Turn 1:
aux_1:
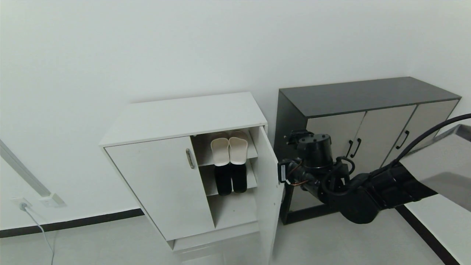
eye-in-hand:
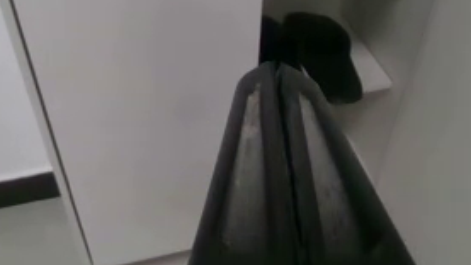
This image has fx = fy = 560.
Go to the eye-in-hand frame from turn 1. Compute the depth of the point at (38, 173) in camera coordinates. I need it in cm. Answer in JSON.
{"estimate_cm": 96.7}
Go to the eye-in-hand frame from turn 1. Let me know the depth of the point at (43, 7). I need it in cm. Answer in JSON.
{"estimate_cm": 45.6}
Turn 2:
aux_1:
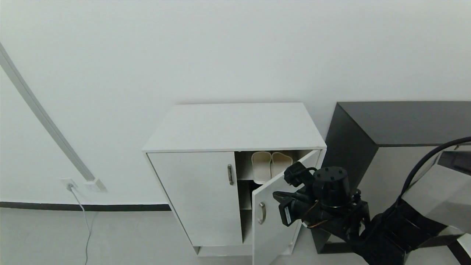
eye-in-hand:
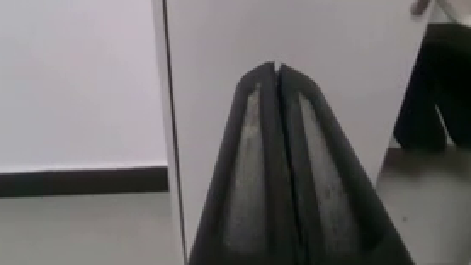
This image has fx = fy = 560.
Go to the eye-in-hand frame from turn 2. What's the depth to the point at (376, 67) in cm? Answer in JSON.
{"estimate_cm": 50.9}
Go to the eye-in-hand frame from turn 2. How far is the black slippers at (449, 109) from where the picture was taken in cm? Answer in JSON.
{"estimate_cm": 72.9}
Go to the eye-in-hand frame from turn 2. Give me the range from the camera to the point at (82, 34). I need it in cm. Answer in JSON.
{"estimate_cm": 76.0}
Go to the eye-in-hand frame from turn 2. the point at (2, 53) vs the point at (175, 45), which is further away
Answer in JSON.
{"estimate": "point at (2, 53)"}
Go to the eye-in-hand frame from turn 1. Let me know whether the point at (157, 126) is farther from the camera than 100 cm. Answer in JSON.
{"estimate": false}
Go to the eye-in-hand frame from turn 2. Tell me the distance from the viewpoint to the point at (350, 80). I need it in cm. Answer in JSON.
{"estimate_cm": 51.6}
